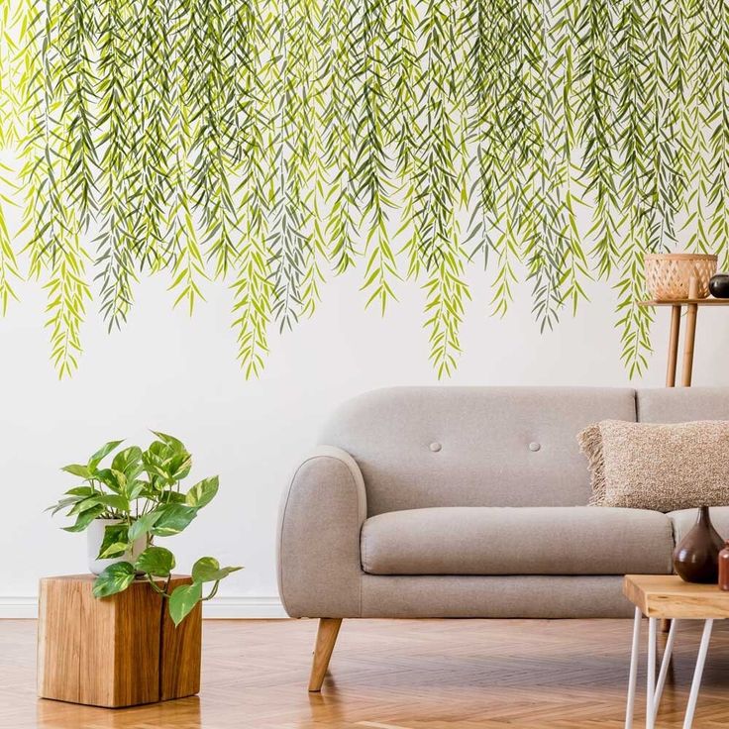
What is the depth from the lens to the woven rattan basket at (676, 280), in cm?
401.2
